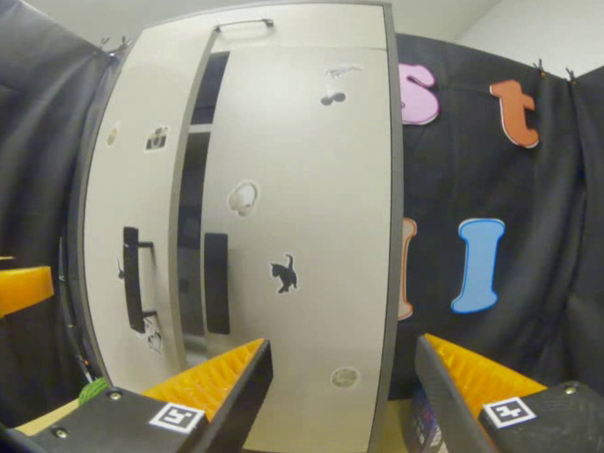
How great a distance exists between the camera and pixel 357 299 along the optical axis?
0.386 meters

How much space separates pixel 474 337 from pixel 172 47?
1.118m

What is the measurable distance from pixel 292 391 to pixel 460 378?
386 mm

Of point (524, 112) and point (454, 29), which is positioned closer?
point (524, 112)

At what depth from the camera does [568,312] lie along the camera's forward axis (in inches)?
24.54

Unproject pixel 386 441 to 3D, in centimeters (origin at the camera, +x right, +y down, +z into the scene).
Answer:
(20.5, 68.7, 57.9)

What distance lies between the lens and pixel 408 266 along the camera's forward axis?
2.407ft

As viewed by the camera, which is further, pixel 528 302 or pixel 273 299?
pixel 528 302

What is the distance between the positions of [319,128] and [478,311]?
73.3 cm

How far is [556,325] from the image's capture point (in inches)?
25.58

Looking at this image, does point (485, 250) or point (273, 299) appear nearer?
point (273, 299)

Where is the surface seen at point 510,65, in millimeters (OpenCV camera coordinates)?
(707, -649, 676)

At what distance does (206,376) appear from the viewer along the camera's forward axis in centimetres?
10.9

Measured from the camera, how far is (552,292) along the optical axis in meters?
0.654

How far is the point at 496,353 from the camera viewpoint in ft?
2.283

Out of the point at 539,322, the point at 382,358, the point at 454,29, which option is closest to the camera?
the point at 382,358

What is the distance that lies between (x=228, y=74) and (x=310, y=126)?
0.189 metres

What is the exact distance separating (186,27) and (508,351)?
51.59 inches

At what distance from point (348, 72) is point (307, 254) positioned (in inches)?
12.62

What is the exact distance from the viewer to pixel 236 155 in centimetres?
40.4

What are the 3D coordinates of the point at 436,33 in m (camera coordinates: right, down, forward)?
(0.843, -1.483, 1.391)

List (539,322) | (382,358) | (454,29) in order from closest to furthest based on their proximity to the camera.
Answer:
(382,358) → (539,322) → (454,29)

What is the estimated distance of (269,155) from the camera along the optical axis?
399 mm
